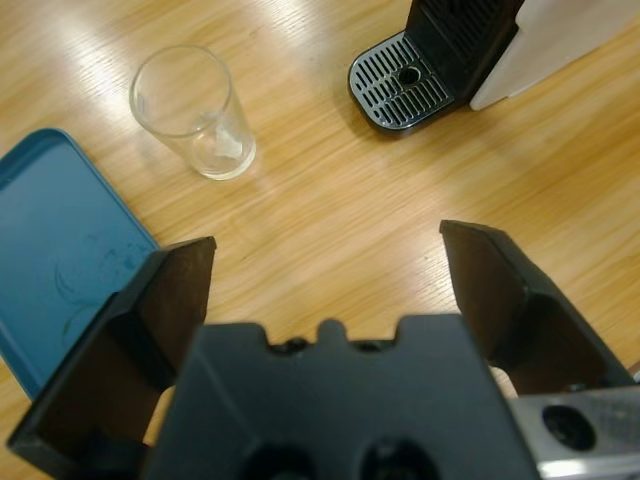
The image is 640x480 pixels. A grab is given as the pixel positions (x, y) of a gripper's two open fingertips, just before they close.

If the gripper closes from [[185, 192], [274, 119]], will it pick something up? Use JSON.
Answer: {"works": false, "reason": "slips"}

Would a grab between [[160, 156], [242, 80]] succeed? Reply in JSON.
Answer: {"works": true}

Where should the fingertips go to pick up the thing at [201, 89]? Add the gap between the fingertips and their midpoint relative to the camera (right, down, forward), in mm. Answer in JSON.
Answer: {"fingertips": [[148, 142], [240, 78]], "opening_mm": 90, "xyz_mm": [-106, -120, 237]}

